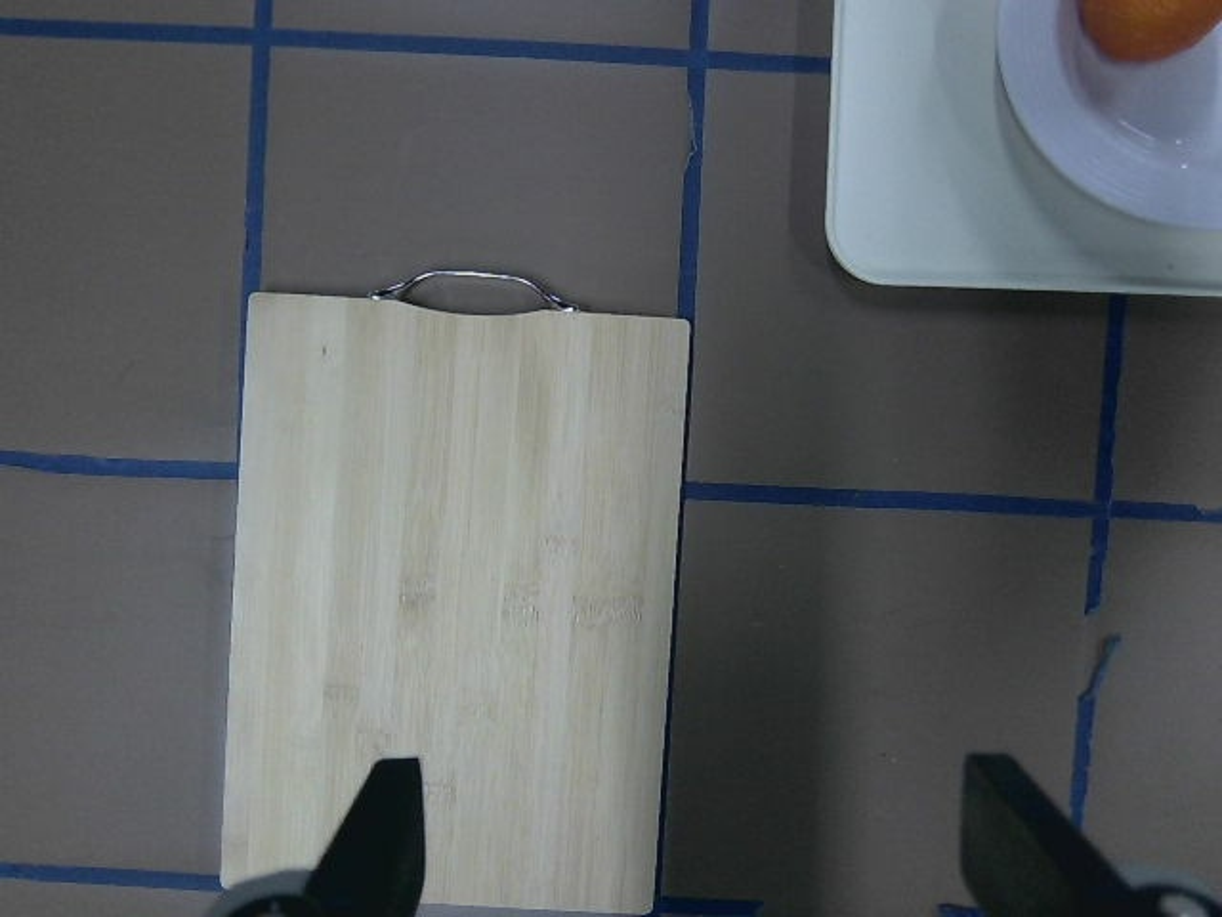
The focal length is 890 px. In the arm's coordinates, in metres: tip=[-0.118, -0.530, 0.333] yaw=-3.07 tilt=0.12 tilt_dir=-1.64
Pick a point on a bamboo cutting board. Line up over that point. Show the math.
Bamboo cutting board: pixel (461, 478)
Where the gripper would land: (634, 568)
Offset right in the picture ≈ -0.094 m
Offset up in the picture ≈ 0.053 m
Picture right, in the arm's axes = (cos(yaw), sin(yaw)) = (cos(-3.07), sin(-3.07)) = (-0.997, -0.072)
Picture up, in the arm's axes = (-sin(yaw), cos(yaw)) = (0.072, -0.997)
Move = offset right × picture right + offset up × picture up = -0.094 × (-0.997, -0.072) + 0.053 × (0.072, -0.997) = (0.098, -0.046) m
New position = tip + move = (-0.118, -0.530) + (0.098, -0.046) = (-0.020, -0.576) m
Length of the move = √(0.098² + (-0.046)²) = 0.108 m
Already lined up (within 0.02 m)? 0.108 ≥ 0.02, so no
